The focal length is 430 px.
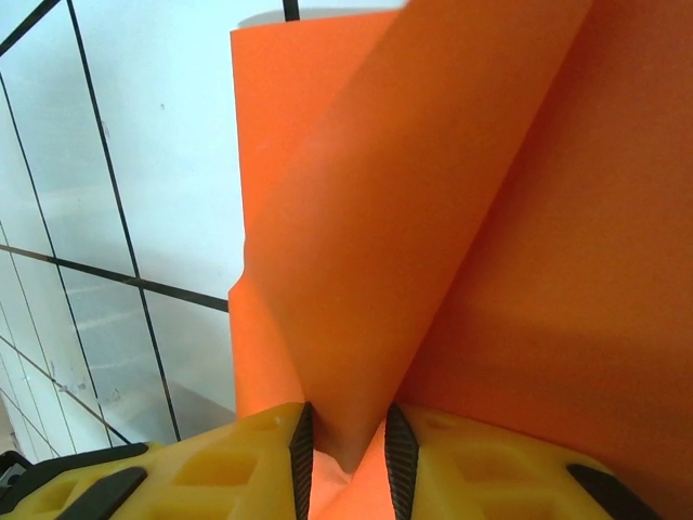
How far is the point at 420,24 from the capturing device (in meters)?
0.062

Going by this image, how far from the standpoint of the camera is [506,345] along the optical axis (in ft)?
0.233

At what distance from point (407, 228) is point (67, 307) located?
9.23 inches

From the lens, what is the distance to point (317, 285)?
8.6 cm

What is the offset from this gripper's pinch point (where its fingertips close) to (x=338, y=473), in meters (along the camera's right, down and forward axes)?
(-0.004, 0.014, 0.005)

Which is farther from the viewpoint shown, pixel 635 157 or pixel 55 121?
pixel 55 121

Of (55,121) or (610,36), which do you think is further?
(55,121)

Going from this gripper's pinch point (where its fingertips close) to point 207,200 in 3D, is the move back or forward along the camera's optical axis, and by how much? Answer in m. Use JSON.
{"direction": "forward", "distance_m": 0.023}

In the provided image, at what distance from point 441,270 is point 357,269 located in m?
0.016

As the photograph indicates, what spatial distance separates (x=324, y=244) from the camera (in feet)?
0.269

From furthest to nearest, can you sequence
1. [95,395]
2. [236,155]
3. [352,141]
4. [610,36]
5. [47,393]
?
[47,393]
[95,395]
[236,155]
[352,141]
[610,36]

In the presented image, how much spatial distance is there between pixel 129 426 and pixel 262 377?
0.151 meters

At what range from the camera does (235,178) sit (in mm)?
105

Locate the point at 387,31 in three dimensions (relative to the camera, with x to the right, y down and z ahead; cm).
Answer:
(0.6, -3.6, 6.6)

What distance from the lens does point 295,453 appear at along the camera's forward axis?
7.5cm

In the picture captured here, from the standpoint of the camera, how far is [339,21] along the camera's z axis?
73 mm

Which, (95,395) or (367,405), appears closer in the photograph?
(367,405)

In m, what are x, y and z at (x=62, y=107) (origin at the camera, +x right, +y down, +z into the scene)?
(-0.110, -0.061, 0.164)

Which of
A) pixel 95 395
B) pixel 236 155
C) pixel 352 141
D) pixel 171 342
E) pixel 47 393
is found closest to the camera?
pixel 352 141

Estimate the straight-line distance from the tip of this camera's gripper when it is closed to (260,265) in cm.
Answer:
4.0

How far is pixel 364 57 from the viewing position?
7.0cm

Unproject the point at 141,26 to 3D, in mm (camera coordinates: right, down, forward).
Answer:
(-55, -64, 114)

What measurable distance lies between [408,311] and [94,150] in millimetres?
138

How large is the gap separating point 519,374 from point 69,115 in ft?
0.584

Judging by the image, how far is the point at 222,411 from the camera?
14.6cm

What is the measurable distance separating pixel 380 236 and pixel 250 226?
42 mm

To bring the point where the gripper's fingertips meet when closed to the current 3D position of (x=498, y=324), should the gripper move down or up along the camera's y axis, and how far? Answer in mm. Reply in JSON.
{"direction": "up", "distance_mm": 24}
